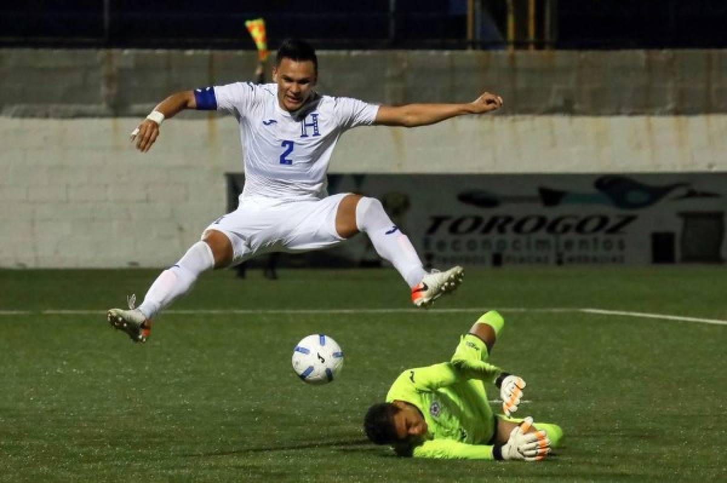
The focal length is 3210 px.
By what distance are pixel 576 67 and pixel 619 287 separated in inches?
392

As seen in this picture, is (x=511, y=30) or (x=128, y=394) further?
(x=511, y=30)

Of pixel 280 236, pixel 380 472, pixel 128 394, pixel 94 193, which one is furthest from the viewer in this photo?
pixel 94 193

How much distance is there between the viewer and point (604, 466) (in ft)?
54.1

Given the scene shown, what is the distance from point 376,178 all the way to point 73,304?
13891mm

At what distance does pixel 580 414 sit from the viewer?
21.1 m

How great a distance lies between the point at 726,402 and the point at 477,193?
32.6m

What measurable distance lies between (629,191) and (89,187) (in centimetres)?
923

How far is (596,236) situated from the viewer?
54719 mm

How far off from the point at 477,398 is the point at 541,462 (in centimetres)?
120

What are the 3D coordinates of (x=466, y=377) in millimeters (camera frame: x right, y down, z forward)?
(560, 745, 17484)

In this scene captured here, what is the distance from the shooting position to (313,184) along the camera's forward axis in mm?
20016

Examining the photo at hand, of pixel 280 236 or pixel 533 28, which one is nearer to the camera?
pixel 280 236

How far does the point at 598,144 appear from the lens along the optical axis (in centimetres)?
5591

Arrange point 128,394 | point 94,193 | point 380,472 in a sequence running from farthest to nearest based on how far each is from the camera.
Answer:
point 94,193 > point 128,394 > point 380,472

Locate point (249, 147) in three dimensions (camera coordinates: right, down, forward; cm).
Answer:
(-72, -59, 2009)

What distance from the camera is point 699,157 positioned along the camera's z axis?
5603 cm

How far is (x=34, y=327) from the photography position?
34500 millimetres

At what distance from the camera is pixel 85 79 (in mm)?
54531

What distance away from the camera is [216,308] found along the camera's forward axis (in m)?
39.8

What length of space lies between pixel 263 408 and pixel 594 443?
4267 millimetres

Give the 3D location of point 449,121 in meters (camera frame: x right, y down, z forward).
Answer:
(1.52, -2.11, 56.31)

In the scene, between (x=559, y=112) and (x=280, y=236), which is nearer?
(x=280, y=236)
